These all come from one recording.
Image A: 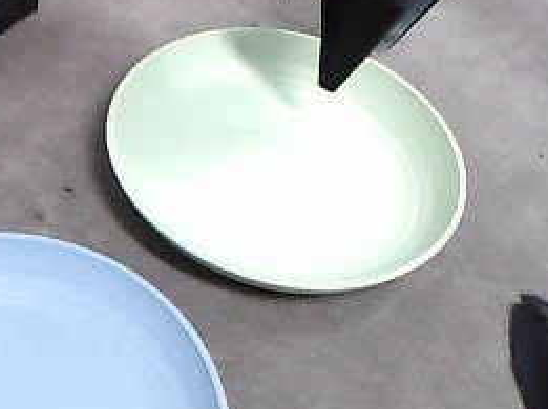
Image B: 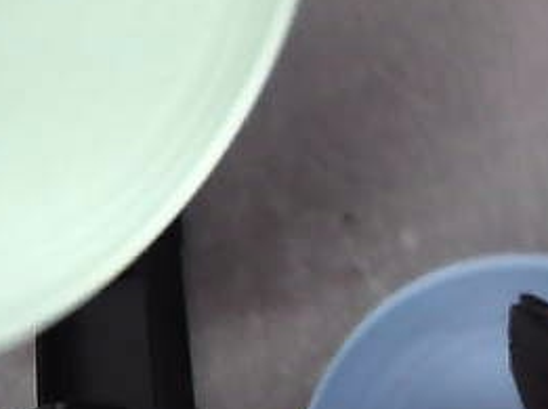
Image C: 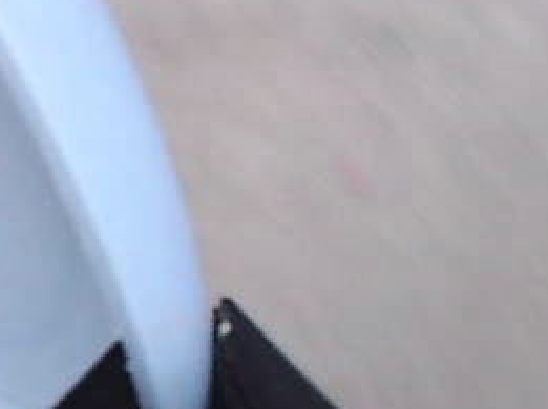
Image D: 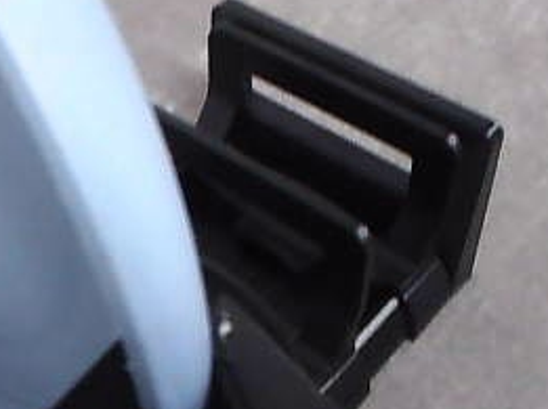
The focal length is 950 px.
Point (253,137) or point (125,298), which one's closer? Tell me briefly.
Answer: The nearer one is point (125,298).
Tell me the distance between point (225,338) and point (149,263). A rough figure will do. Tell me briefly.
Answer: approx 28 mm
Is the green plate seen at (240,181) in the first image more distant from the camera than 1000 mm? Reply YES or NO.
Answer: NO
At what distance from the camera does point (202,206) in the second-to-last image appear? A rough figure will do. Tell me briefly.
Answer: The camera is 457 mm from point (202,206) in the second-to-last image.
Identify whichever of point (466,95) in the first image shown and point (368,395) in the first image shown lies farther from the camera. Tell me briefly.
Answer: The farther one is point (466,95) in the first image shown.
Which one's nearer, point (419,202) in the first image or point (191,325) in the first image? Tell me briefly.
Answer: Point (191,325) in the first image, I think.
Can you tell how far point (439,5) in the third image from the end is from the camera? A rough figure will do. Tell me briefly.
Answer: Roughly 398 mm.
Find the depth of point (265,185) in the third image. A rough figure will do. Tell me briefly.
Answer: It's 455 mm away.
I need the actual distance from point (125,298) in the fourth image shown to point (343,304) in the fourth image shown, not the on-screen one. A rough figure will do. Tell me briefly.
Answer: roughly 236 mm
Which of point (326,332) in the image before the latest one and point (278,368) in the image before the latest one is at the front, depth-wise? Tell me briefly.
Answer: Should be point (278,368) in the image before the latest one.
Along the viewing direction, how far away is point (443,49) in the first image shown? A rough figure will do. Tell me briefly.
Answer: The depth is 652 mm.
